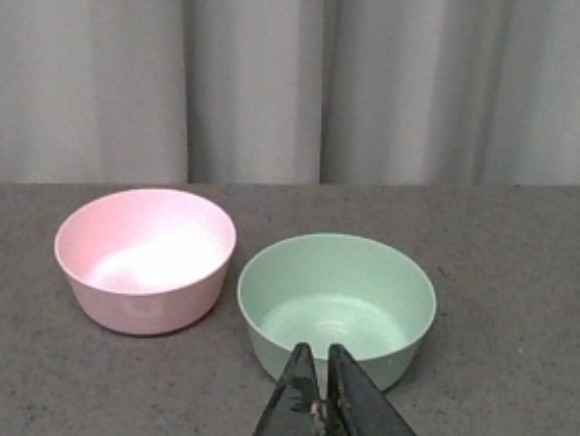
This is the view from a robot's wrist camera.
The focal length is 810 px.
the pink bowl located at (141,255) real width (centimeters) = 11.4
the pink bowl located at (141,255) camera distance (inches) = 23.4
